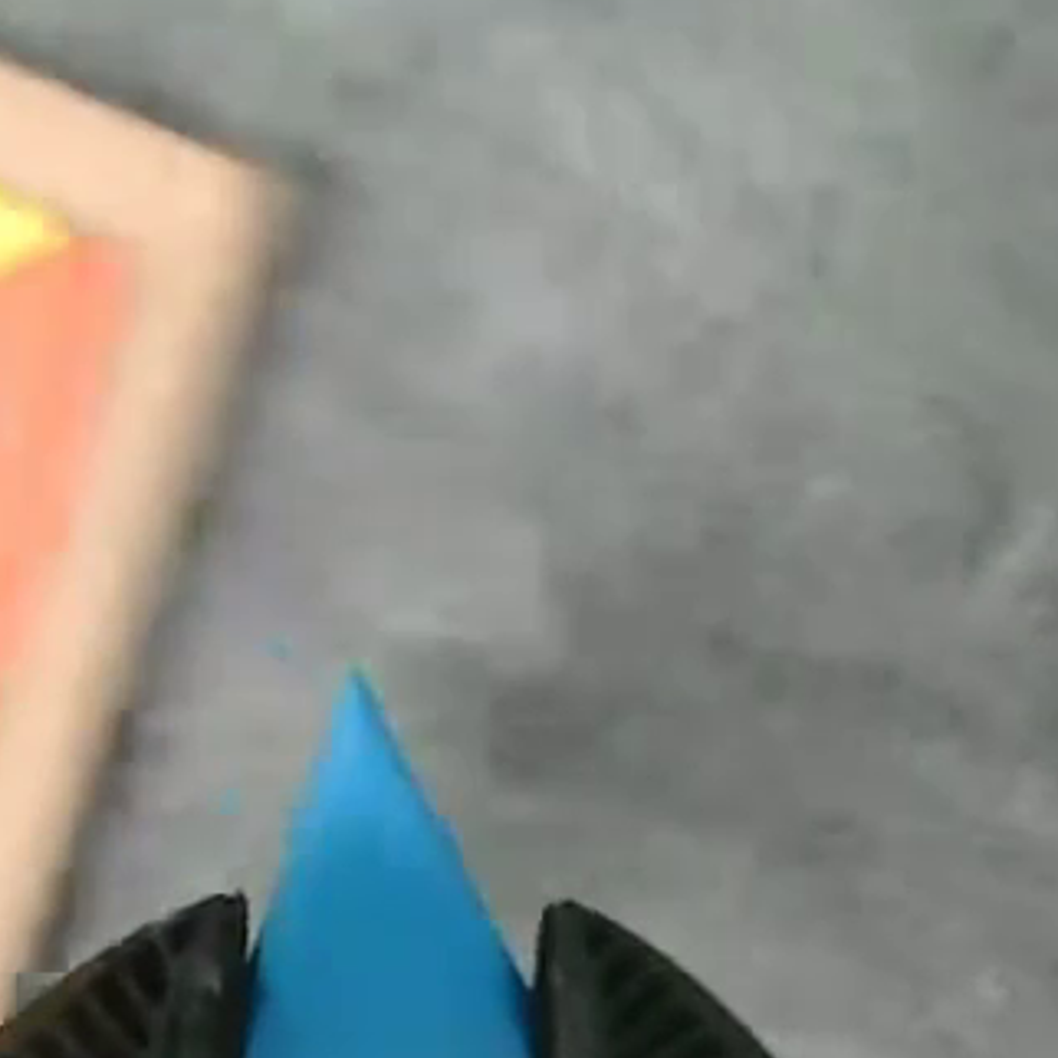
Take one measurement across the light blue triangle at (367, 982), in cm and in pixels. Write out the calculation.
Real size ≈ 2.3 cm
Edge pixels: (254, 943), (527, 1038)
Size in pixels = √((527 − 254)² + (1038 − 943)²) = 289 px
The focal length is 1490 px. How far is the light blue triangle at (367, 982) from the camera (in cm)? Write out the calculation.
Depth = focal length × real size ÷ size in pixels = 1490 × 2.3 ÷ 289 = 11.9 cm
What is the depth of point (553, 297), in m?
0.141
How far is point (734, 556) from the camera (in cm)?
14.9
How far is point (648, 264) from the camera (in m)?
0.140
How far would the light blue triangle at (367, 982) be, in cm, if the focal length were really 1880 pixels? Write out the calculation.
Depth = focal length × real size ÷ size in pixels = 1880 × 2.3 ÷ 289 = 15.0 cm
